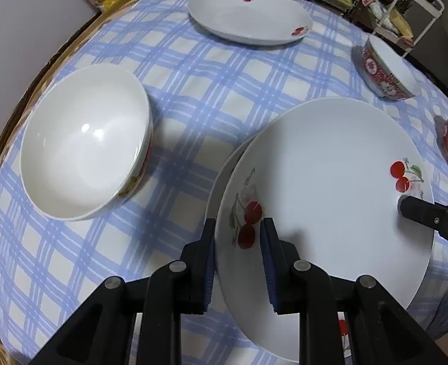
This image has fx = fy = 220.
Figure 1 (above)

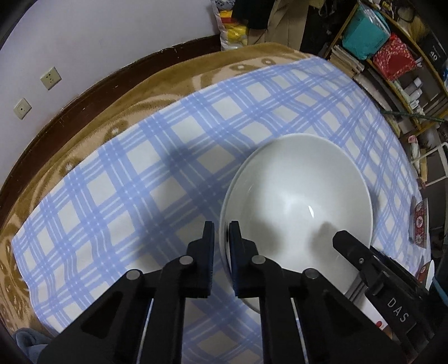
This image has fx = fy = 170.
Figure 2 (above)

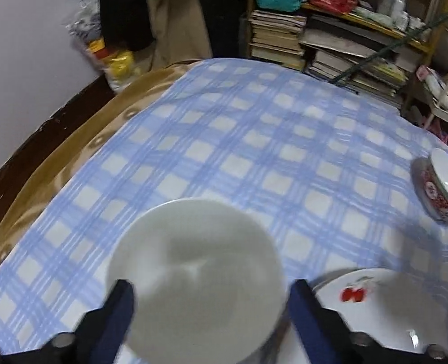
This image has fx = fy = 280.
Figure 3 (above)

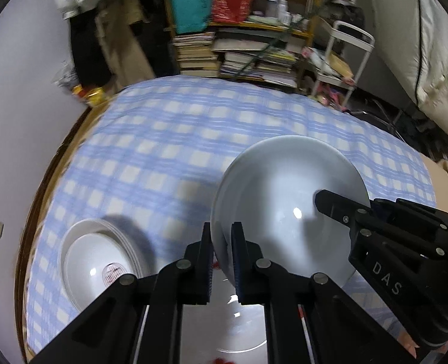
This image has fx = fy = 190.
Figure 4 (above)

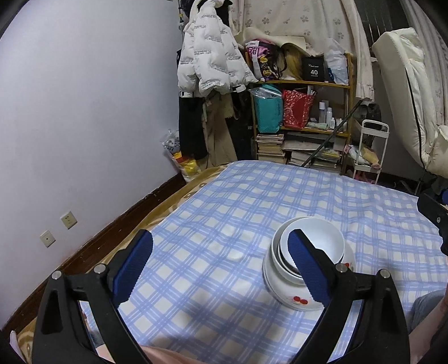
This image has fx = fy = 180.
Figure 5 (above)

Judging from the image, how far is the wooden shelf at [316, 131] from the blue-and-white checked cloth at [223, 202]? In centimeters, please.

88.9

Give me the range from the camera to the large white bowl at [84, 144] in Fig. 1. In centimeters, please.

19.3

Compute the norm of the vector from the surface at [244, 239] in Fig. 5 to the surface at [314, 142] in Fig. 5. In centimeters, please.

103.1

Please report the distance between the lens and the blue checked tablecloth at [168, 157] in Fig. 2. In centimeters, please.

16.9

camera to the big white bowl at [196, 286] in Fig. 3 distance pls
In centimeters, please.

22.4

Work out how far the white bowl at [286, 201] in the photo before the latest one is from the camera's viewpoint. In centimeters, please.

14.4

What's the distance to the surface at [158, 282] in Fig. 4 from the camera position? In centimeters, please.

6.4

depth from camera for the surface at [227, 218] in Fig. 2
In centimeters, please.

11.2

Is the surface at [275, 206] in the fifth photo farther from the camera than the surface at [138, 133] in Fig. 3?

yes

